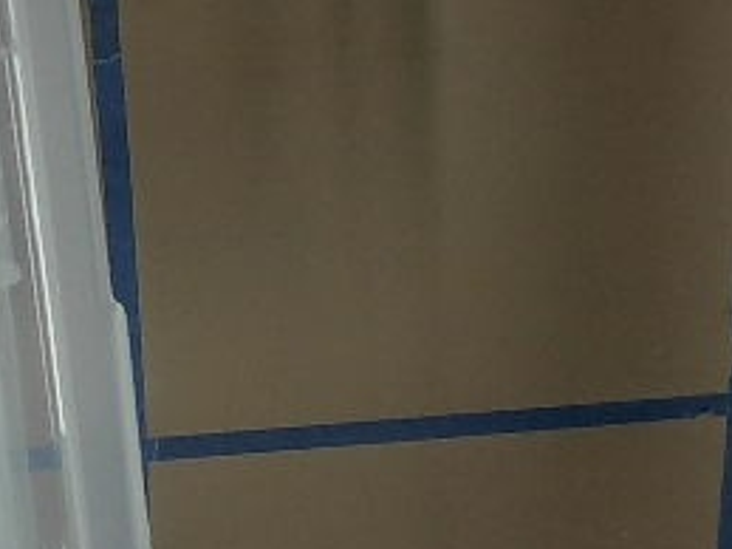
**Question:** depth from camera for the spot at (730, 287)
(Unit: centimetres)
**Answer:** Around 52.6 centimetres

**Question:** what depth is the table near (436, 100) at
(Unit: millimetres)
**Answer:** Around 476 millimetres

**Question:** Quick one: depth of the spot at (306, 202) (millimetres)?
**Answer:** Around 481 millimetres

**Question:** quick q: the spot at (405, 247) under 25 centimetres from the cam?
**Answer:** No

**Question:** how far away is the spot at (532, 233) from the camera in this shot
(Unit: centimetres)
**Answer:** Around 50.2 centimetres

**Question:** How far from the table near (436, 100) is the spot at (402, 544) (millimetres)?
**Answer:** Around 182 millimetres

